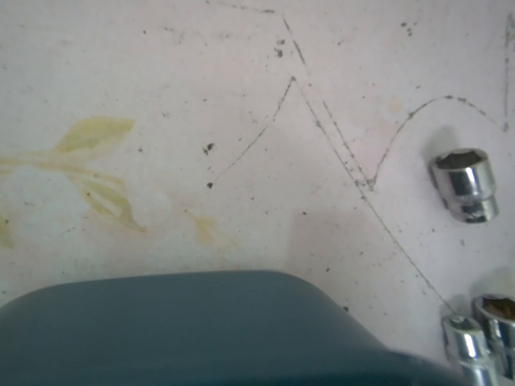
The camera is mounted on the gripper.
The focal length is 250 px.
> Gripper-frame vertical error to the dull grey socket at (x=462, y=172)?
up: 40 mm
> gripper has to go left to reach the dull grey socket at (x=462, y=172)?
no
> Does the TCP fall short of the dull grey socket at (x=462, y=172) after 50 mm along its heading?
no
